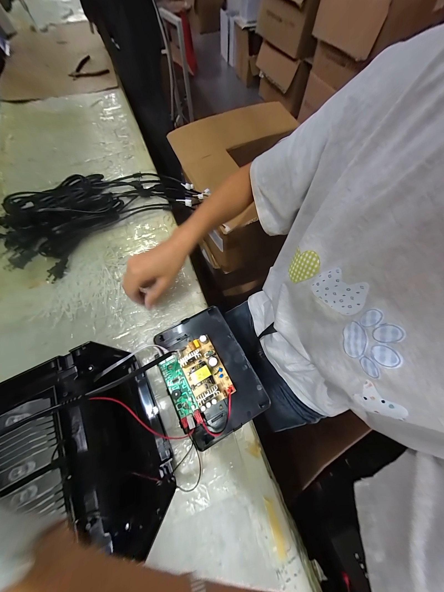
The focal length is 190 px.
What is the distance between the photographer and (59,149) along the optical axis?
22.43 inches

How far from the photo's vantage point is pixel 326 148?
21.9 cm

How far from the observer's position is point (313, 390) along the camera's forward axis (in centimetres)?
41.0

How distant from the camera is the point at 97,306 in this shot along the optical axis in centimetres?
36.9

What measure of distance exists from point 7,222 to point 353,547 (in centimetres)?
115.1

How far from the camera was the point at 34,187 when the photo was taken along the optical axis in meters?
0.509

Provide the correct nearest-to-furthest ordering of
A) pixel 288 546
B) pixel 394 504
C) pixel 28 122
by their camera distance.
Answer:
pixel 394 504 → pixel 288 546 → pixel 28 122

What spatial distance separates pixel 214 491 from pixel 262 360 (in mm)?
263

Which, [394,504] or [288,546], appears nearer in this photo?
[394,504]

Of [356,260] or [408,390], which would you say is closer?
[408,390]

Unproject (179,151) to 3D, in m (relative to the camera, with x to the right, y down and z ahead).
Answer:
(-0.153, -0.514, 0.670)

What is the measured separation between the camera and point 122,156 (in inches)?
21.63

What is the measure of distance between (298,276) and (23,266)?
0.526 m

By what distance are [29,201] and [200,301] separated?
0.476 meters

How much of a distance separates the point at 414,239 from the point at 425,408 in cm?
14.1

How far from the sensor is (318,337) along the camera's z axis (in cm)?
28.1

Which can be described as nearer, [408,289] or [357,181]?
[408,289]

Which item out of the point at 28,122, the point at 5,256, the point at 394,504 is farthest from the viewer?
the point at 28,122

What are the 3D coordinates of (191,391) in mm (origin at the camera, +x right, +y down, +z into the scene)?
(-47, 149, 293)

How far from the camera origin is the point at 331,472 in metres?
0.607

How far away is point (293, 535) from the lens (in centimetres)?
24.7

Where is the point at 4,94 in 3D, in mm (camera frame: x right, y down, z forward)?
(-757, -699, 654)

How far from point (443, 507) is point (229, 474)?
221 millimetres
